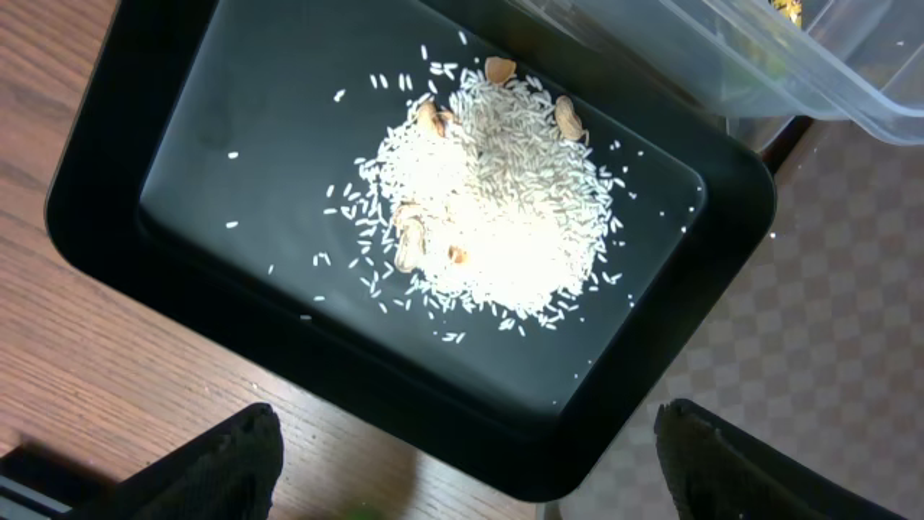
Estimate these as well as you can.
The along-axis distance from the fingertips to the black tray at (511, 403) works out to 12 centimeters.
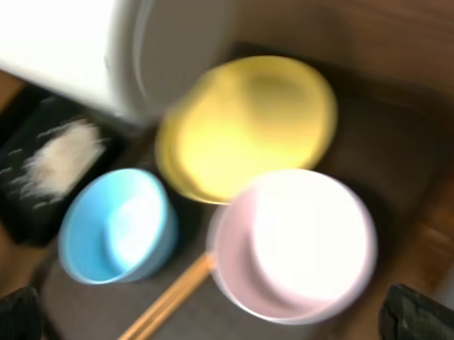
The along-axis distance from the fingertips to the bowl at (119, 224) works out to 27 centimeters.
